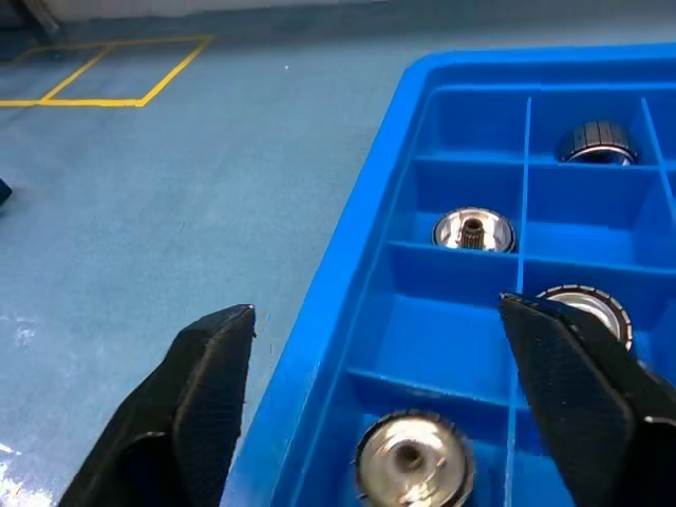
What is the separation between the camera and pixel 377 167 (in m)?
0.193

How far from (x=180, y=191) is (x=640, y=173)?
30.5 cm

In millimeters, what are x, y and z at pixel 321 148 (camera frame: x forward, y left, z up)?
(338, 13, 88)

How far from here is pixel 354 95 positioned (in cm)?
38.8

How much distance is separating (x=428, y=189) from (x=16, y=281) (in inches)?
11.50

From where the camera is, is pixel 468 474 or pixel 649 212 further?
pixel 649 212

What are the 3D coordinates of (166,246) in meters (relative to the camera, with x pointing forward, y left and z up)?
(0.292, 0.120, 0.007)

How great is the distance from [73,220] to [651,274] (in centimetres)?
38.0

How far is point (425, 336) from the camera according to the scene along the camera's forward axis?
0.192m

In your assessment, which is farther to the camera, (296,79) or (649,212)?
(296,79)

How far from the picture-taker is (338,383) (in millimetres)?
147

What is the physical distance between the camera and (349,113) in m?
0.367

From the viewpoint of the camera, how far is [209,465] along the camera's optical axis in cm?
7.0

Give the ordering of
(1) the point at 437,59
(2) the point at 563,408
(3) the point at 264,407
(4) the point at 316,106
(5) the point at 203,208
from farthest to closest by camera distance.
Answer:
(4) the point at 316,106
(5) the point at 203,208
(1) the point at 437,59
(3) the point at 264,407
(2) the point at 563,408

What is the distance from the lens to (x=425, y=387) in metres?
0.144

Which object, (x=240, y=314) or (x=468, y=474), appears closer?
(x=240, y=314)

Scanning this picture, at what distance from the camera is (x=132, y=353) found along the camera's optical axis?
0.769 ft

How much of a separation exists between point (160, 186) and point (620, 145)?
0.323m

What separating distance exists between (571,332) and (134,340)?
23.2cm

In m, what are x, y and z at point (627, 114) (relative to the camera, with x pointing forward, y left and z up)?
(0.223, -0.158, 0.077)

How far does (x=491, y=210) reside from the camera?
7.98 inches

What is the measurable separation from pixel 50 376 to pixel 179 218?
0.434 feet

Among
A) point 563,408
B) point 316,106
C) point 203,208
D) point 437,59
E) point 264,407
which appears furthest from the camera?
point 316,106
